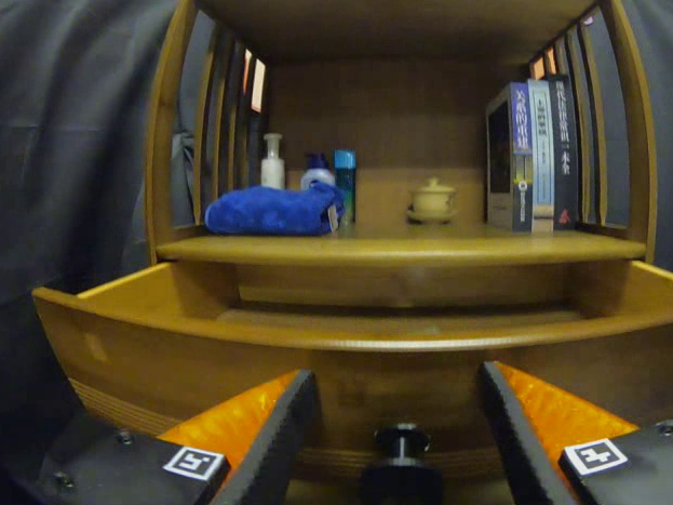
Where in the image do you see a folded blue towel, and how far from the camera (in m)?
(274, 212), 0.511 m

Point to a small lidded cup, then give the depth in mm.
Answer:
(432,200), 644 mm

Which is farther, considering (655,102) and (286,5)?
(655,102)

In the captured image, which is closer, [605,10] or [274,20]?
[605,10]

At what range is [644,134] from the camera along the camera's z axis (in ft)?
0.894

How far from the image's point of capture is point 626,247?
0.315 m

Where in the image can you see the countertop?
(401, 246)

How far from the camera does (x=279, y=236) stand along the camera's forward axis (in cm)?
51.9

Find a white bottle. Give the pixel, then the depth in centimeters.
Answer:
(272,161), 70.4 centimeters

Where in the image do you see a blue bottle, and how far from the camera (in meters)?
(345, 177), 0.704 meters

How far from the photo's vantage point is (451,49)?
0.570 meters

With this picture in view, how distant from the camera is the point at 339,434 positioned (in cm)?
18.3

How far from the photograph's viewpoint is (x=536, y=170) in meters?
0.476

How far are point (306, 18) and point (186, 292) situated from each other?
54.0 centimetres

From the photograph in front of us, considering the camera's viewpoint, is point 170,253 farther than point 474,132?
No

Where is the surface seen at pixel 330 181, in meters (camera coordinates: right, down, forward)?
(-0.016, -0.164, 0.692)

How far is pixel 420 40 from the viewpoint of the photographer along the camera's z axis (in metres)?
0.548

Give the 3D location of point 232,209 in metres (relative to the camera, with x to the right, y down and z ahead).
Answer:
(-0.163, -0.073, 0.521)

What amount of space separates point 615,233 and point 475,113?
0.444m

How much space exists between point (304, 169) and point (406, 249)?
0.448 m

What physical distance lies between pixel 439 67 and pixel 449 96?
8.7 centimetres

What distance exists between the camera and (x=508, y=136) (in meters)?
0.502
